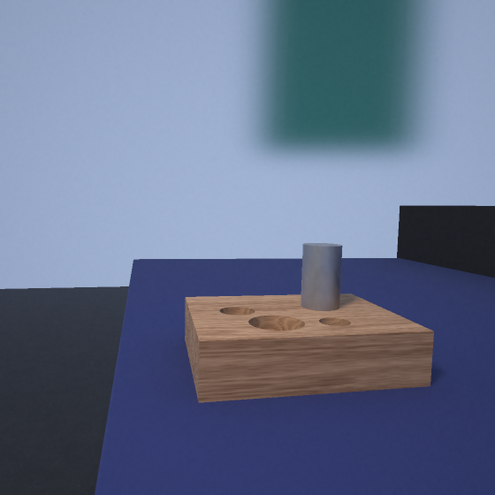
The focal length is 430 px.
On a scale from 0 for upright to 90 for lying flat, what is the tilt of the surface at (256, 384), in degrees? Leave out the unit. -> 0
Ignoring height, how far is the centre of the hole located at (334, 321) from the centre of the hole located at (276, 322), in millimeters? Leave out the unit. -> 58
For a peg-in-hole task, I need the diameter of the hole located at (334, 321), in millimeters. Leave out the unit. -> 31
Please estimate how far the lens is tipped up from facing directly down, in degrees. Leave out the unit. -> 85
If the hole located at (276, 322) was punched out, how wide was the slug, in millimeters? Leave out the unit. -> 54
